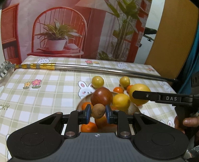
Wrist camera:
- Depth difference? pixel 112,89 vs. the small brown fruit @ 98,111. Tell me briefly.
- The difference in camera distance, pixel 112,89 minus the small brown fruit @ 98,111, is 0.233 m.
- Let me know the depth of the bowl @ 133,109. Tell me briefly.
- Looking through the camera, the bowl @ 133,109 is about 0.277 m away.
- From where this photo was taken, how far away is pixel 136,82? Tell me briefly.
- The distance between the lens and pixel 136,82 is 0.443 m.
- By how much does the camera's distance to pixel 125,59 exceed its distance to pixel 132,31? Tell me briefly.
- The distance from the camera to pixel 125,59 exceeds that to pixel 132,31 by 0.179 m.
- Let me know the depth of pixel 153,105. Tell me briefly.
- The z-distance from the camera to pixel 153,105 is 0.337 m.
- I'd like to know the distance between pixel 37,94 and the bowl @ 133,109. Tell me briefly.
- distance from pixel 37,94 to the bowl @ 133,109 is roughly 0.330 m
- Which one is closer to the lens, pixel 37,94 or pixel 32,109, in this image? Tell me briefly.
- Looking at pixel 37,94 and pixel 32,109, the camera sits closer to pixel 32,109.
